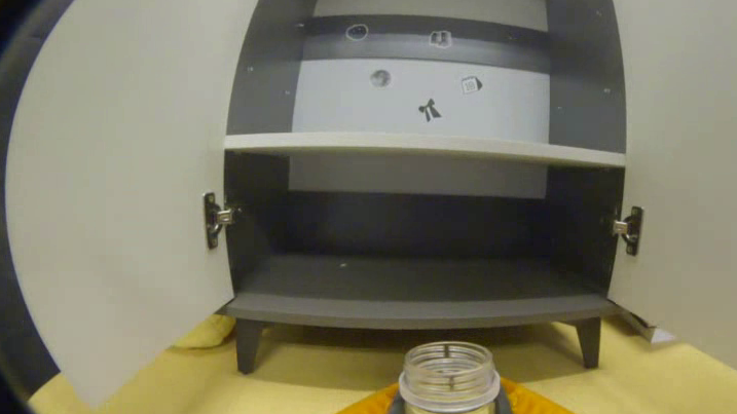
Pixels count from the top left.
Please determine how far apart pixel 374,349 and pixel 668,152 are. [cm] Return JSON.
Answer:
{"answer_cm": 51.1}
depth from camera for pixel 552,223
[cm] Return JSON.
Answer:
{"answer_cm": 51.3}
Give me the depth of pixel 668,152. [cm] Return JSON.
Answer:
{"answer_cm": 23.0}
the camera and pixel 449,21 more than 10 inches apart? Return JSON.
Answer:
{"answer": true}
